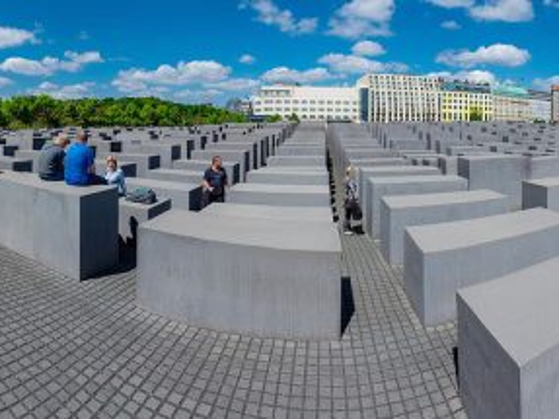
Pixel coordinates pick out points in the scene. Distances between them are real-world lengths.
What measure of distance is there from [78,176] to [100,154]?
16606mm

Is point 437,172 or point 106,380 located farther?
point 437,172

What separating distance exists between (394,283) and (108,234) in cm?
409

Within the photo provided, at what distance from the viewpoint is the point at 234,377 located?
18.1 ft

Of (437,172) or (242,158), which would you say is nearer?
(437,172)

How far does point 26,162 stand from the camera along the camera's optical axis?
17.7m

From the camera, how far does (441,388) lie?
5.23m

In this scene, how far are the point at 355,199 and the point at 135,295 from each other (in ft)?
20.0

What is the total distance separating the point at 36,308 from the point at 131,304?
106cm

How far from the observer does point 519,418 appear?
3.84 m

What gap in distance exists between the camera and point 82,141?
31.6 feet

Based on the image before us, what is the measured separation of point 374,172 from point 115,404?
34.8 ft

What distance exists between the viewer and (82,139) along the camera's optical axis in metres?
9.65

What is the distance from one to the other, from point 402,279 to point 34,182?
5987 millimetres

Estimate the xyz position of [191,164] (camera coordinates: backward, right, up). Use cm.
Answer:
(-1628, -230, 117)

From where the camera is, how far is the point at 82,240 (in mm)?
8268

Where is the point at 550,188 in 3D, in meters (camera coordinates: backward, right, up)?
(-12.87, 5.57, 0.44)

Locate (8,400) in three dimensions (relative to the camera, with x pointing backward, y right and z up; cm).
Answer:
(-490, -214, -151)

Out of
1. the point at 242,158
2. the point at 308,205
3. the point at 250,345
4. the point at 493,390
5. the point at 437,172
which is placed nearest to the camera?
the point at 493,390

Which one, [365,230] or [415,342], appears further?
[365,230]

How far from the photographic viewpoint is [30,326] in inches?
251

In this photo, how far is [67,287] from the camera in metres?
7.88

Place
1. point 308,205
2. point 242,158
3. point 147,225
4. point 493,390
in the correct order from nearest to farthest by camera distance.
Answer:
point 493,390
point 147,225
point 308,205
point 242,158
